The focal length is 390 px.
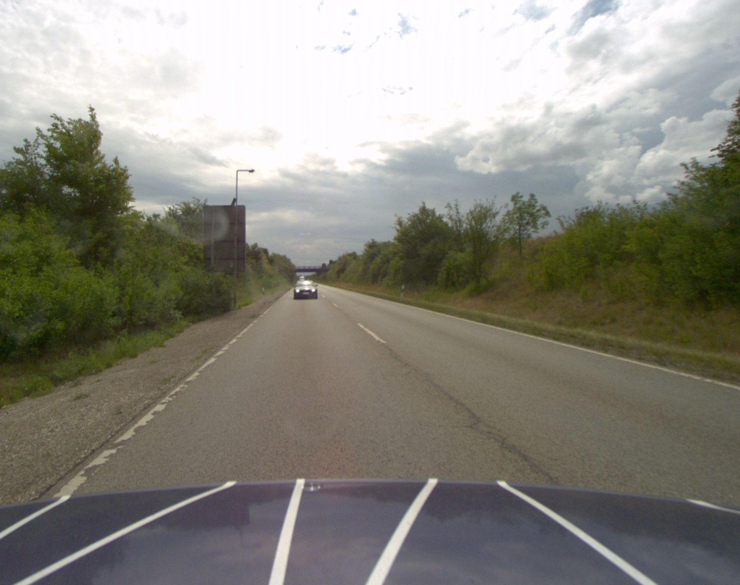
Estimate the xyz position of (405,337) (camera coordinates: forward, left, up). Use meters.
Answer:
(11.09, -0.83, -1.22)

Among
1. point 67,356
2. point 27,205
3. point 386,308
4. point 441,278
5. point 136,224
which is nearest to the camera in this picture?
point 67,356

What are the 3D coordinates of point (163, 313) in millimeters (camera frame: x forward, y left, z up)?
(14619, 8420, -854)

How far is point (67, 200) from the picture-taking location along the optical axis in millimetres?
15535

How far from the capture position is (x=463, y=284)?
26.9 metres

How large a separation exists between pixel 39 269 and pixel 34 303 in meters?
2.84

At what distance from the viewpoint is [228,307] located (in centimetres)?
2062

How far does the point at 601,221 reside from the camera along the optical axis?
18.5m

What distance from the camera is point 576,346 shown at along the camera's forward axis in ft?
33.1

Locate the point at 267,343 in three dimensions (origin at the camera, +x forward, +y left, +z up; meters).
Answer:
(9.97, 2.77, -1.33)

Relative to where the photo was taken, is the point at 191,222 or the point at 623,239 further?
the point at 191,222

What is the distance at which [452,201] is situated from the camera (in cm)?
3401

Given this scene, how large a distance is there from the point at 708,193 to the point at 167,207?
33.5m

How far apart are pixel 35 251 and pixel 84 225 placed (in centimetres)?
721

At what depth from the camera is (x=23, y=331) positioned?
6.73 m

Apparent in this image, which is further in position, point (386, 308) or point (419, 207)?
point (419, 207)

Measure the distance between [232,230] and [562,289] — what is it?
16297 millimetres

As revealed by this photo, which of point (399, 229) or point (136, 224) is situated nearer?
point (136, 224)

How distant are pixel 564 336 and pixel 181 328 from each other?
1200cm

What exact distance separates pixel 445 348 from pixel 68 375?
801 cm

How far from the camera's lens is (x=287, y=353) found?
872cm

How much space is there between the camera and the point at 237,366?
7287mm

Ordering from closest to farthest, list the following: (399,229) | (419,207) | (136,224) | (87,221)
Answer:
(87,221), (136,224), (419,207), (399,229)
